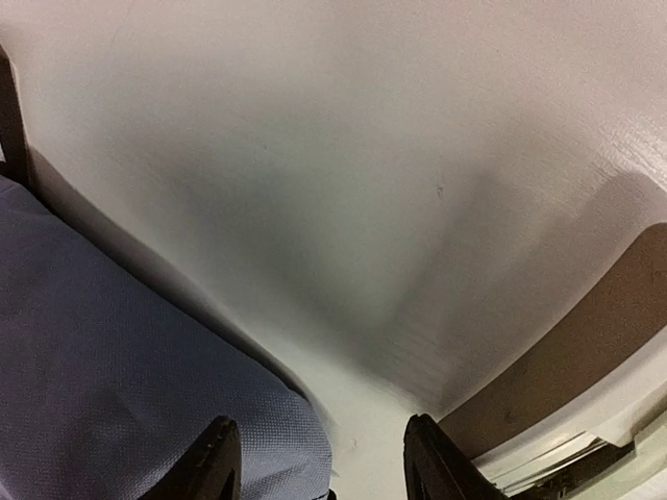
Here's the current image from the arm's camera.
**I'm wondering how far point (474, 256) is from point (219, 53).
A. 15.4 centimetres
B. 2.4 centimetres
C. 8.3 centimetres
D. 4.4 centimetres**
C

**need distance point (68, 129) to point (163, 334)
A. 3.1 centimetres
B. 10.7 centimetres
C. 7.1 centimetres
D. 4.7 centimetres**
B

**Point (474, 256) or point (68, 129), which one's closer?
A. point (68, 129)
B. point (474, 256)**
B

